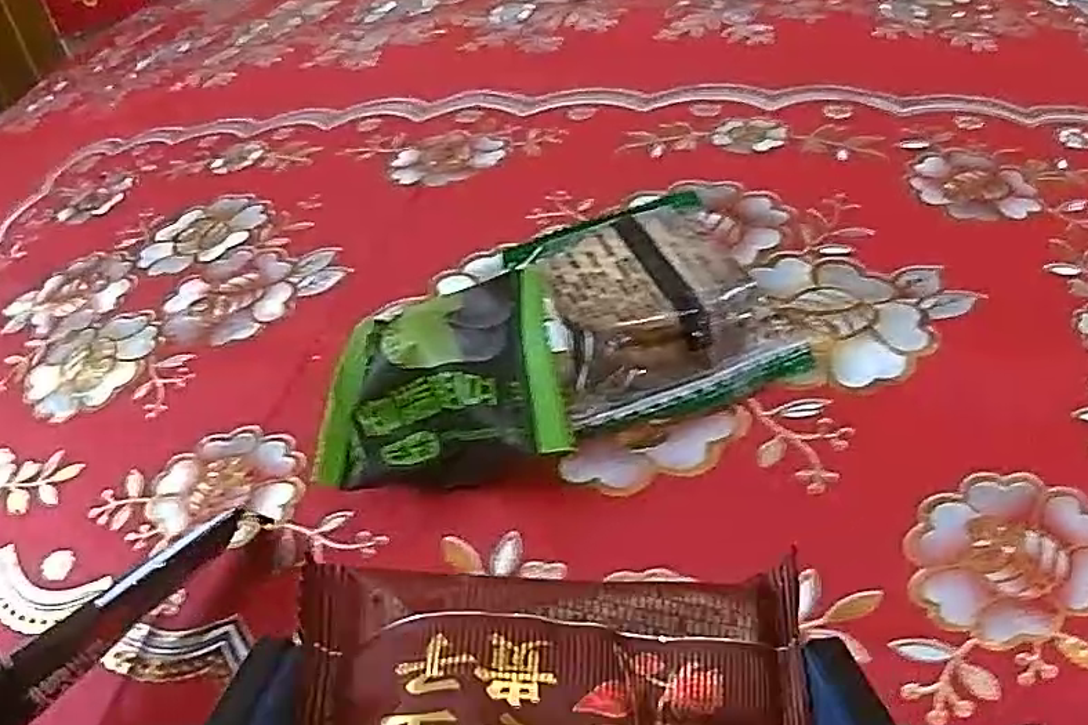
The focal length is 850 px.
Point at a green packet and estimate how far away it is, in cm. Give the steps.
Position in the image: (446, 385)
Edges: (414, 303), (450, 486)
Size in pixels = √((450 - 414)² + (486 - 303)²) = 187 px
Real size ≈ 4.6 cm
Distance from the camera = focal length · real size / size in pixels = 850 · 4.6 / 187 = 20.9 cm
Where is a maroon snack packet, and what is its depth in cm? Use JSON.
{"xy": [599, 716], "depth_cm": 10.3}
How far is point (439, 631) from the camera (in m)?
0.110
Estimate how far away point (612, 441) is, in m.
0.210
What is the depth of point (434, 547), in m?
0.199
